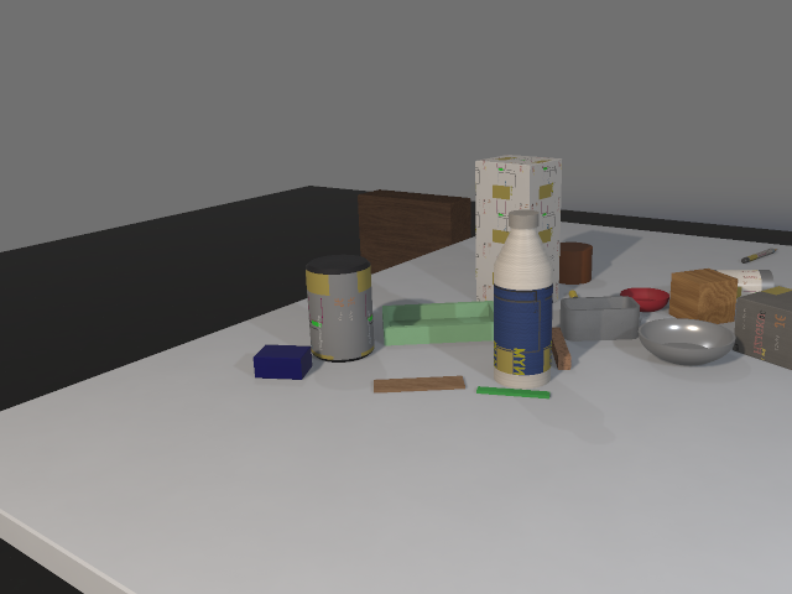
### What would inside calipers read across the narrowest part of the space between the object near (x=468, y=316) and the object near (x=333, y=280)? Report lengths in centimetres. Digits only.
1.4

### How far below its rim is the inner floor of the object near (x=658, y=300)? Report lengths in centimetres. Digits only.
1.4

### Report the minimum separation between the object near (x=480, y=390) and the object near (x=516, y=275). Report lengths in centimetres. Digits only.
0.9

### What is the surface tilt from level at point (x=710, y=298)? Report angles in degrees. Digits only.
90

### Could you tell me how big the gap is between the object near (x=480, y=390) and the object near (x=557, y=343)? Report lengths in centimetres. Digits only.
6.6

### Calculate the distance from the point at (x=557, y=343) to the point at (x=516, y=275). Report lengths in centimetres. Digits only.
14.8

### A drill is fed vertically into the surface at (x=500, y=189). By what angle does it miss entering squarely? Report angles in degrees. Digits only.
90

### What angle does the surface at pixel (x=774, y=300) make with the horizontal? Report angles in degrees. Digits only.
1

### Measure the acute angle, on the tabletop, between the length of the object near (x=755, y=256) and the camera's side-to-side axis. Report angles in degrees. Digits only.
39

